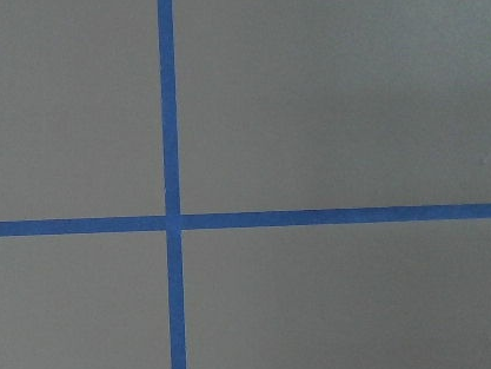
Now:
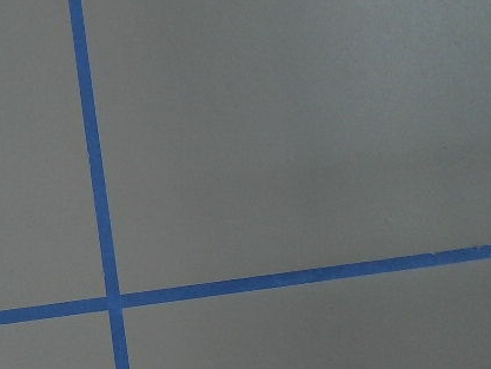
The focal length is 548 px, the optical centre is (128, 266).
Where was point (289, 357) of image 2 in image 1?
[357, 300]
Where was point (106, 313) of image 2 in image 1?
[163, 233]
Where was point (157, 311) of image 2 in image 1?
[219, 237]
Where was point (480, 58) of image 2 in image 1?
out of view
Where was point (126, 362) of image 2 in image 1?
[180, 288]
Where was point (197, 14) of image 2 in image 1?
out of view
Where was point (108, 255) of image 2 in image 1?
[172, 170]
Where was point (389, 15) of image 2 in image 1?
out of view
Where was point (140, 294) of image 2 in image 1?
[203, 216]
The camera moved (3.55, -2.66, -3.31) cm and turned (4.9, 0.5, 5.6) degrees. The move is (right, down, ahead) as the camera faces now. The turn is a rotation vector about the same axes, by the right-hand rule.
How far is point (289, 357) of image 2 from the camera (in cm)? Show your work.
Same point in image 1: (357, 300)
Lens distortion: small
Corrected for the turn = (357, 300) rotated by (-4.9, -0.5, -5.6) degrees = (358, 325)
Parallax in x = 358 - 289 = 69 px
Pixels from centre = 358 - 128 = 230 px
Depth = (focal length * move right - pixels from centre * move ahead) / parallax = (548 * 3.55 - 230 * (-3.31)) / 69 = (1945.4 - (-761.3)) / 69 = 2706.7 / 69 = 39.2 cm
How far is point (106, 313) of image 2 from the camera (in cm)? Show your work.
Same point in image 1: (163, 233)
Lens distortion: small
Corrected for the turn = (163, 233) rotated by (-4.9, -0.5, -5.6) degrees = (157, 277)
Parallax in x = 157 - 106 = 51 px
Pixels from centre = 157 - 128 = 29 px
Depth = (focal length * move right - pixels from centre * move ahead) / parallax = (548 * 3.55 - 29 * (-3.31)) / 51 = (1945.4 - (-95.99)) / 51 = 2041.39 / 51 = 40.0 cm
